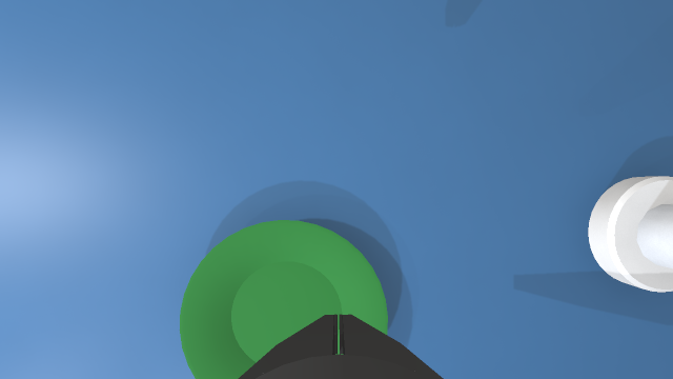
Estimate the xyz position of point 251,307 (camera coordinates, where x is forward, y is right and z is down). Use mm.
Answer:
(243, -66, 92)

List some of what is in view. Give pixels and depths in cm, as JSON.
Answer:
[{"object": "plate", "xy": [271, 294], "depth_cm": 24.4}]

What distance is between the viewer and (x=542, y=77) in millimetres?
254

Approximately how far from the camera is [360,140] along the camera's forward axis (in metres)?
0.249

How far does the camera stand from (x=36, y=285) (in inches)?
9.48

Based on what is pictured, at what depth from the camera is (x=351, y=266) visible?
0.236m

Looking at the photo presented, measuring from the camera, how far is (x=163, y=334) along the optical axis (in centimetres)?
24.5

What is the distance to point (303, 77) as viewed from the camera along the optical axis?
9.70 inches

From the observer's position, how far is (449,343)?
10.00 inches

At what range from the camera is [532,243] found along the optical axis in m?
0.255

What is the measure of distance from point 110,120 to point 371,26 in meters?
0.216

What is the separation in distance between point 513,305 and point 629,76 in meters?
0.211

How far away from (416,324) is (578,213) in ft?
0.529

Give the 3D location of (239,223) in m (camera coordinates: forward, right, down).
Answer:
(0.246, -0.077, 0.027)

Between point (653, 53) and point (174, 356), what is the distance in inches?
18.05
